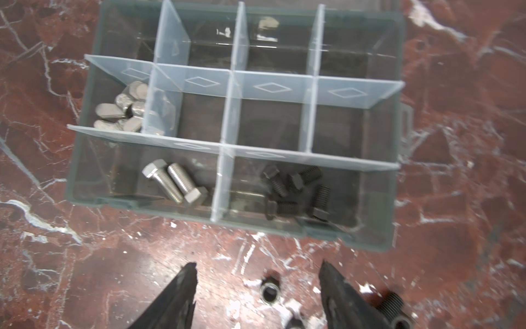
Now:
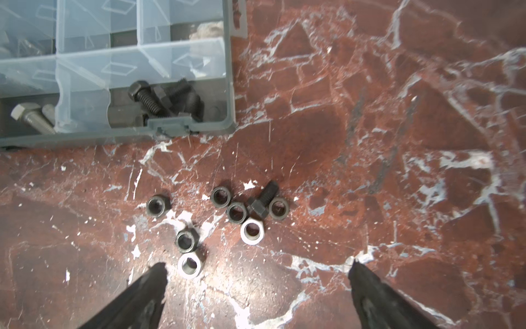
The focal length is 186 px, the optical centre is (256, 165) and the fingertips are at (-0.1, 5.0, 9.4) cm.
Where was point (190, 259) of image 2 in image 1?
out of view
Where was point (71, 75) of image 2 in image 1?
[224, 159]
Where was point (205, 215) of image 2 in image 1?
[314, 309]
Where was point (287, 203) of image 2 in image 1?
[410, 322]
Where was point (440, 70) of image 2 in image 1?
out of view
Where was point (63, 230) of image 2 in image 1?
[164, 289]
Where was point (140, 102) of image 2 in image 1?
[271, 184]
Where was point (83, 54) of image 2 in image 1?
[248, 148]
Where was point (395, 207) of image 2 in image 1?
out of view
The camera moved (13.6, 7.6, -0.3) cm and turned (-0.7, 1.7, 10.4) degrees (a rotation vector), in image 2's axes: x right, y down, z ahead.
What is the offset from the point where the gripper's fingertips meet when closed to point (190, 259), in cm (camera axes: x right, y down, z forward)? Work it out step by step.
Same point in image 1: out of view, so can't triangulate
Estimated depth ~ 19.8 cm
Right of the camera ~ -7.0 cm
Down from the camera ~ 9.4 cm
Offset = (right, down, depth) - fingertips = (-7.0, 9.4, 19.8) - (-0.1, 5.0, 9.4) = (-6.9, 4.4, 10.4) cm
Between the fingers? no
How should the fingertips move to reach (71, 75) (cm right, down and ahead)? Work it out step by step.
Same point in image 1: (224, 159)
Lens distortion: small
Corrected for the turn = (224, 159) rotated by (0.7, -1.7, -10.4) degrees = (218, 163)
Shift in x = 218 - 71 = 147 px
Pixels from centre = 218 - 256 = -38 px
Depth = (focal length * move right - pixels from centre * move ahead) / shift = (186 * 13.6 - (-38) * (-0.3)) / 147 = (2529.6 - 11.4) / 147 = 2518.2 / 147 = 17.1 cm
Right of the camera ~ -17.1 cm
Down from the camera ~ -7.8 cm
Offset = (right, down, depth) - fingertips = (-17.1, -7.8, 17.1) - (-0.1, 5.0, 9.4) = (-17.0, -12.8, 7.7) cm
Between the fingers? no
